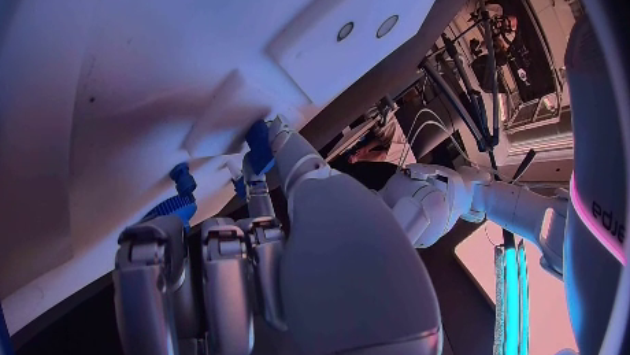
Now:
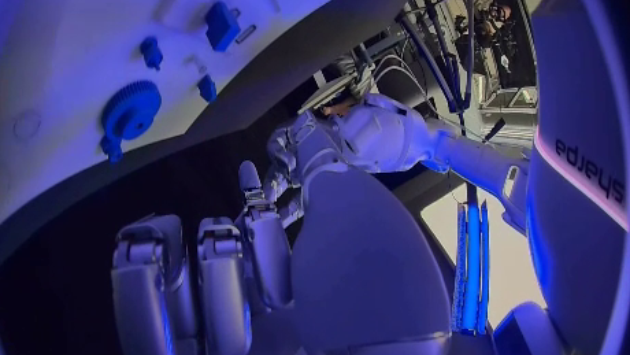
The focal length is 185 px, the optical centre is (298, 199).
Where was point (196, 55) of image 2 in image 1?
[229, 161]
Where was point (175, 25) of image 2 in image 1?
[208, 151]
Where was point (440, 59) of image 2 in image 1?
[463, 96]
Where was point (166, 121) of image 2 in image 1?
[200, 211]
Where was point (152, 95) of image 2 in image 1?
[187, 208]
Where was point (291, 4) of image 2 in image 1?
[324, 95]
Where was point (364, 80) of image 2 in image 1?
[388, 121]
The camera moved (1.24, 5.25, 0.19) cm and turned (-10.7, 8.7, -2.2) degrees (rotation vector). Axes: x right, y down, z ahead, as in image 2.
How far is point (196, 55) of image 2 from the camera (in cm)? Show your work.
In image 1: (229, 161)
Lens distortion: too large to triangulate
Depth by eye: about 14.5 cm
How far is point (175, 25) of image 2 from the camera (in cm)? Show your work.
In image 1: (208, 151)
Lens distortion: too large to triangulate
Depth by eye: about 9.0 cm
